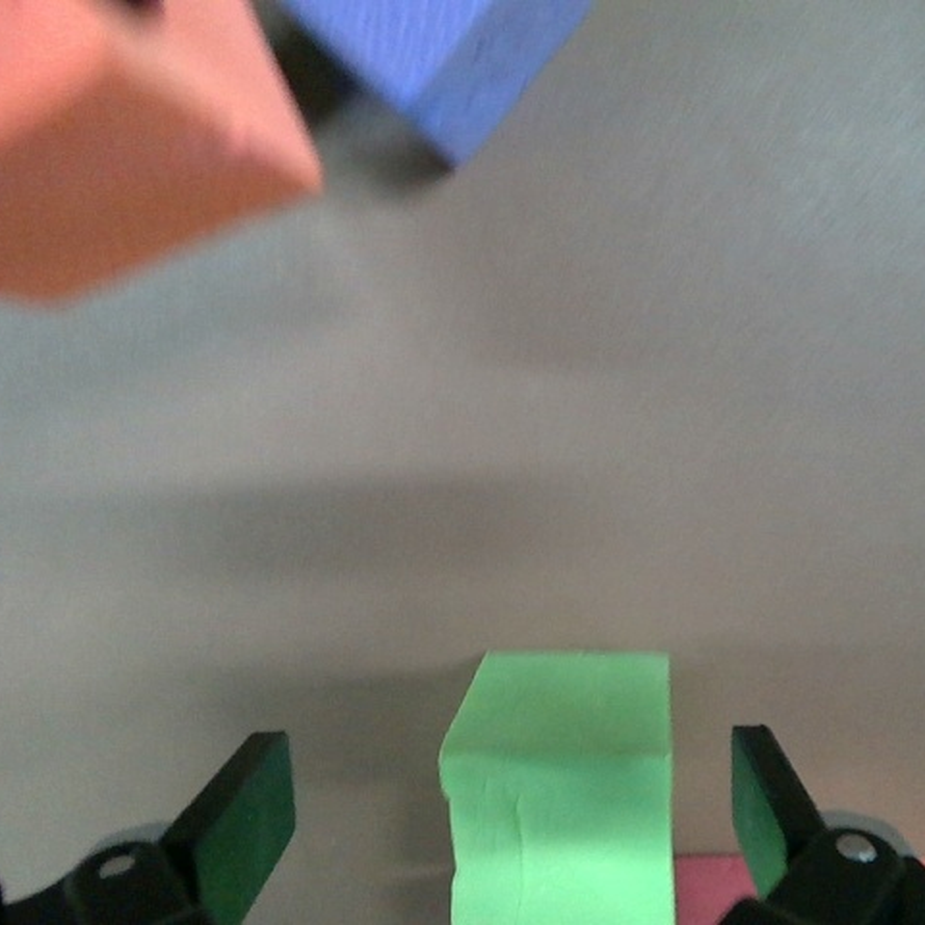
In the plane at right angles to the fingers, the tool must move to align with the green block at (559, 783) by 1.0 centimeters right and 2.0 centimeters down.
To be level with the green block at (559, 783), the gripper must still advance 1.6 centimeters.
